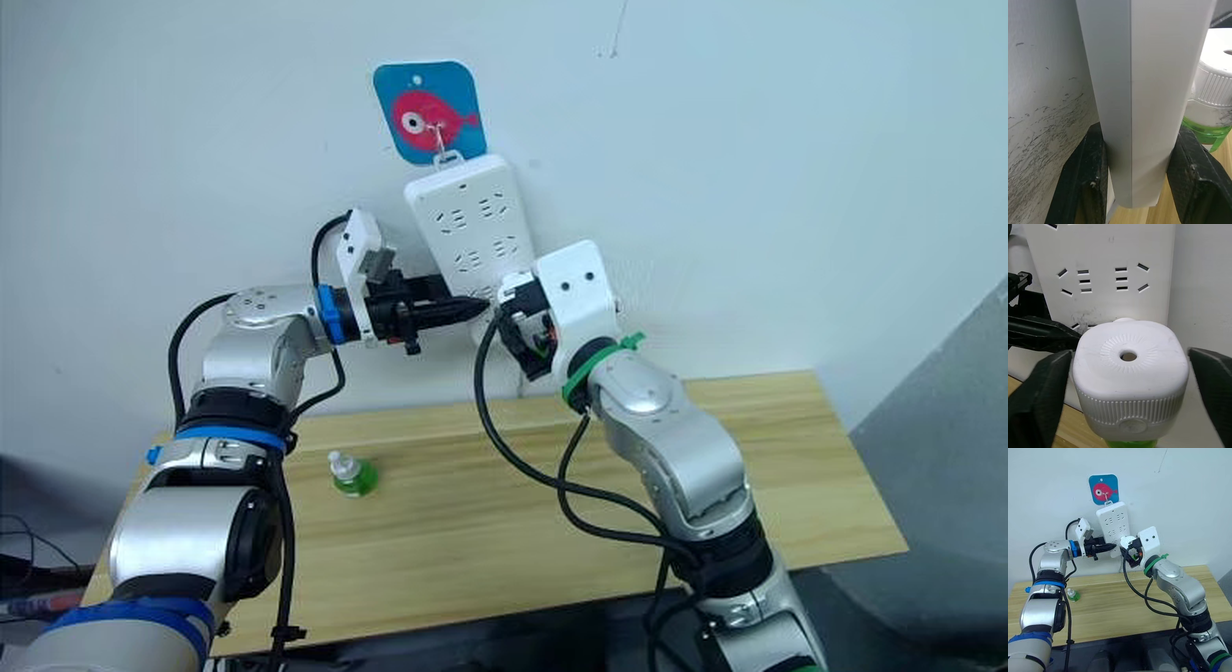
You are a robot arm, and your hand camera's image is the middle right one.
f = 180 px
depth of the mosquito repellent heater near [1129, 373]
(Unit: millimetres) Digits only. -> 83
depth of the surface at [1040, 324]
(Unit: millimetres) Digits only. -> 126
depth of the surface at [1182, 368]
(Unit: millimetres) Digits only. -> 85
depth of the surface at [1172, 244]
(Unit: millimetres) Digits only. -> 102
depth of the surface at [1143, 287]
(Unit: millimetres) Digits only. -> 118
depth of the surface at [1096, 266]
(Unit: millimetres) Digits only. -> 110
